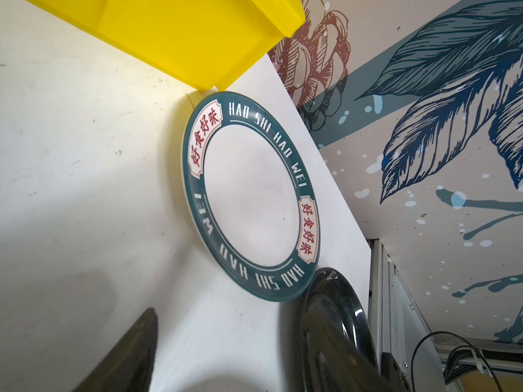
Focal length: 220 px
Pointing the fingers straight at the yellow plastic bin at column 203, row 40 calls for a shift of two centimetres to the left and eleven centimetres up.
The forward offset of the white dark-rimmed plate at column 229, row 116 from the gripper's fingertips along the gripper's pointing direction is sixteen centimetres.
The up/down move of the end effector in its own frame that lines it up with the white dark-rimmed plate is five centimetres up.
